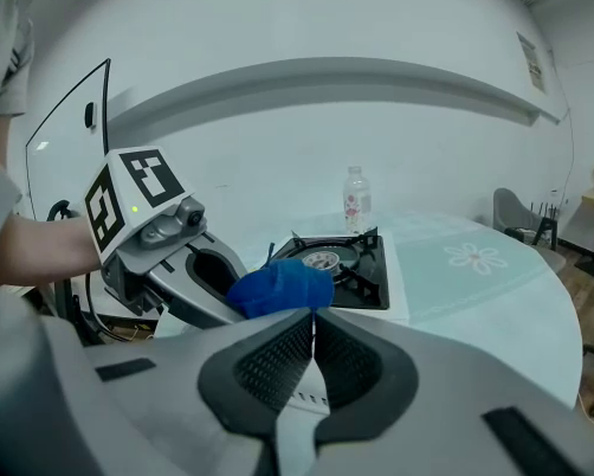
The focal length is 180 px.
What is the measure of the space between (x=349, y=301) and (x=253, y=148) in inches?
32.66

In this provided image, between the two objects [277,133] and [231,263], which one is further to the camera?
[277,133]

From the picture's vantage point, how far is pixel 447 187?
0.85 metres

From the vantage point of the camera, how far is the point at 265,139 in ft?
2.58

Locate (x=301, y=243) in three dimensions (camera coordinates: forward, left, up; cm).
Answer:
(38.3, -0.9, -1.2)

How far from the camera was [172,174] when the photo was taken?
14.9 centimetres

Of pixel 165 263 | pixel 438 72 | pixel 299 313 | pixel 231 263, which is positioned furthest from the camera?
pixel 438 72

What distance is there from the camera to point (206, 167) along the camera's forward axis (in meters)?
0.83

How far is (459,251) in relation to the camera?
0.35 m

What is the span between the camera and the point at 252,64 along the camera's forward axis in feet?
1.76

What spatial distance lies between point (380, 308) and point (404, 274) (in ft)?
0.71

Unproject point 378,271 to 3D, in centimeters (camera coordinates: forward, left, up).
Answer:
(24.4, -11.6, -5.1)

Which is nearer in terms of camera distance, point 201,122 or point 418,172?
point 201,122

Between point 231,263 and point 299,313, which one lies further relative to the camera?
point 231,263

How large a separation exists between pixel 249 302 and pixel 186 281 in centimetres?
5.5

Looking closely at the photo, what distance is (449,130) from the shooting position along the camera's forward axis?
2.385 feet

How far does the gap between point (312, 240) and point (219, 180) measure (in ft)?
2.30

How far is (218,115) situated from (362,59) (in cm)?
72.8

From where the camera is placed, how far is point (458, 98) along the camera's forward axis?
2.120ft

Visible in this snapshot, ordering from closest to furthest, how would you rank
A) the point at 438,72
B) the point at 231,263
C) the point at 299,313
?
the point at 299,313 → the point at 231,263 → the point at 438,72

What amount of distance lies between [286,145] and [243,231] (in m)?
0.50

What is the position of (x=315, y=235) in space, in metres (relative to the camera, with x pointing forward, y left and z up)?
(0.666, -0.068, 0.010)

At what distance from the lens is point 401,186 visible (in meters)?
0.86
